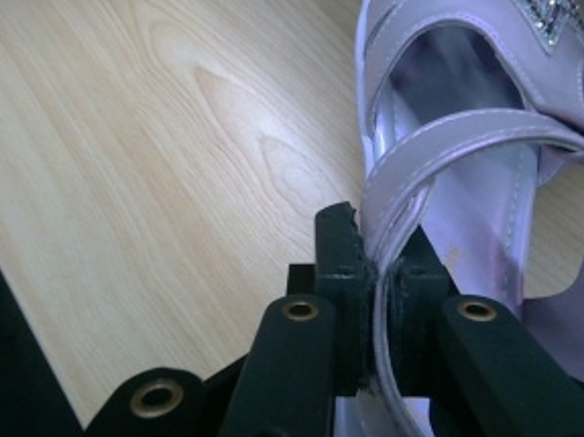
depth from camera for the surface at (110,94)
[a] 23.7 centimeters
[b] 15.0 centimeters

[a]

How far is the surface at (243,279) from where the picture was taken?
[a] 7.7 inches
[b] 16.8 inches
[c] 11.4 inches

[a]

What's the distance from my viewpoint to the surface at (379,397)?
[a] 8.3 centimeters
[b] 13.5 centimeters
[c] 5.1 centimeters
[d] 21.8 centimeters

[a]

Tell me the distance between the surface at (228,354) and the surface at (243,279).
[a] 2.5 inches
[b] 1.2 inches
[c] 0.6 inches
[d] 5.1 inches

[b]

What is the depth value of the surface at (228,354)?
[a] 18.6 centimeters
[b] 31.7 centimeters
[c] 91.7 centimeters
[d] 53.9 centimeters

[a]

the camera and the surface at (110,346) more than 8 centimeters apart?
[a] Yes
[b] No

[a]

